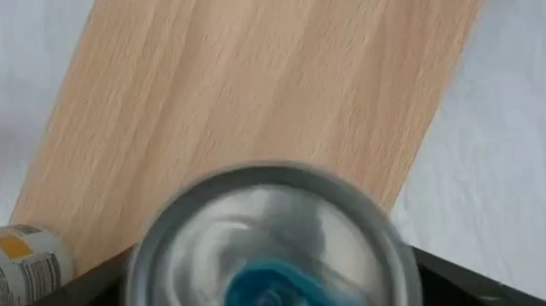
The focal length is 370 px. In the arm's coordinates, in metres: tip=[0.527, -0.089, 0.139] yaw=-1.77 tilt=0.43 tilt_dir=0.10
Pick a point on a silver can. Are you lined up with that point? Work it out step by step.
Silver can: pixel (274, 287)
Where the gripper would land: (267, 261)
Error right in the image ≈ 0.003 m
Error up in the image ≈ -0.001 m
Image right, in the arm's axes = (cos(yaw), sin(yaw)) = (cos(-1.77), sin(-1.77)) = (-0.198, -0.980)
Image up, in the arm's axes = (-sin(yaw), cos(yaw)) = (0.980, -0.198)
Move = error right × image right + error up × image up = 0.003 × (-0.198, -0.980) + (-0.001) × (0.980, -0.198) = (-0.002, -0.003) m
New position = tip + move = (0.527, -0.089) + (-0.002, -0.003) = (0.525, -0.092) m
Distance to move = √((-0.002)² + (-0.003)²) = 0.004 m
Lined up (within 0.02 m)? 0.004 < 0.02, so yes
